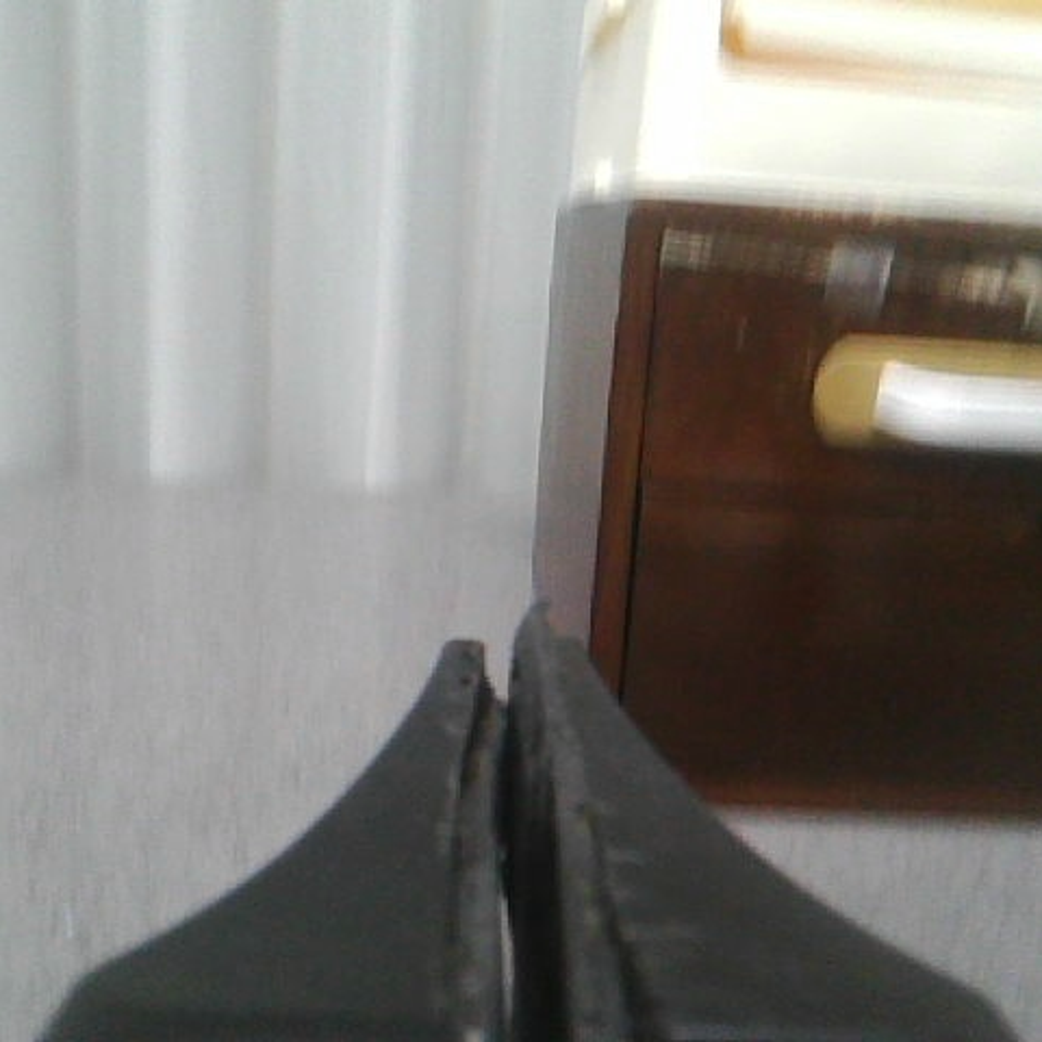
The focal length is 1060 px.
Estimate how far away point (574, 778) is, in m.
0.082
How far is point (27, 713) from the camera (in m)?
0.431
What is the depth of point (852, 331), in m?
0.354
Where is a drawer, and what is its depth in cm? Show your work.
Pixel: (1004, 656)
Opposite edges: (914, 807), (922, 520)
Size in pixels = √((922 - 914)² + (807 - 520)²) = 287 px
Real size ≈ 10.8 cm
Depth = focal length × real size / size in pixels = 1060 × 10.8 / 287 = 39.9 cm
